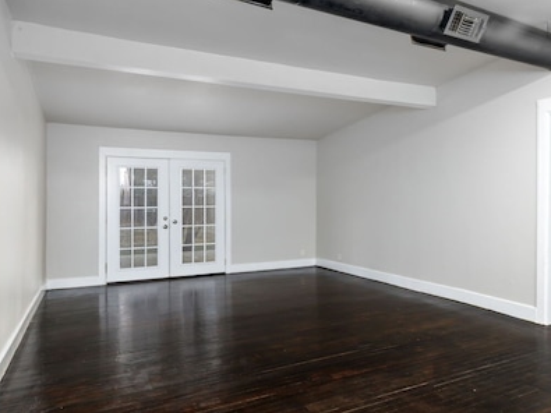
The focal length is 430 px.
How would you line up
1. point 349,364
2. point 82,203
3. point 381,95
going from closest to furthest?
point 349,364
point 381,95
point 82,203

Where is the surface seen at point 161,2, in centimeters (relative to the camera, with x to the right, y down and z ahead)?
(-82, -150, 322)

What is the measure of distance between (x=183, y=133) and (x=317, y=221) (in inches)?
116

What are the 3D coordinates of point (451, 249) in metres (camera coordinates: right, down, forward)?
(2.20, 0.53, 5.12)

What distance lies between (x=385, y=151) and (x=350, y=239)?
1689 mm

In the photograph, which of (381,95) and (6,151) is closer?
(6,151)

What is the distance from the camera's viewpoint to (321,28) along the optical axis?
3656mm

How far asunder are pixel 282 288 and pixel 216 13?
3992mm

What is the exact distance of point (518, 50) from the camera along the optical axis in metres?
3.39

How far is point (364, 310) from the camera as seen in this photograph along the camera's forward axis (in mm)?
4872

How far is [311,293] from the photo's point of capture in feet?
19.2

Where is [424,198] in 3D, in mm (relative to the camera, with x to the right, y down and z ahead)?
(2013, -101, 5551)

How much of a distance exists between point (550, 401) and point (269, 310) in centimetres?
305

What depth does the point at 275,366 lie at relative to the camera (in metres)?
3.31

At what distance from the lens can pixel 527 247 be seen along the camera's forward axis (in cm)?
419

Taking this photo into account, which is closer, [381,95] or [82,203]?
[381,95]

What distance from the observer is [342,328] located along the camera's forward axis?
4.22 metres

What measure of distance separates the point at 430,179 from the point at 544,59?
2.14 metres

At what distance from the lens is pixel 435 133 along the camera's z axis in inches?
211

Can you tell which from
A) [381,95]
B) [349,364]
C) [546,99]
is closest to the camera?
[349,364]

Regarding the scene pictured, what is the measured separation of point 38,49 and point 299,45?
2.18 meters

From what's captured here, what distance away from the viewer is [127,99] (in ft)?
18.1

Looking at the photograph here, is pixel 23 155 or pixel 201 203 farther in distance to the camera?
pixel 201 203
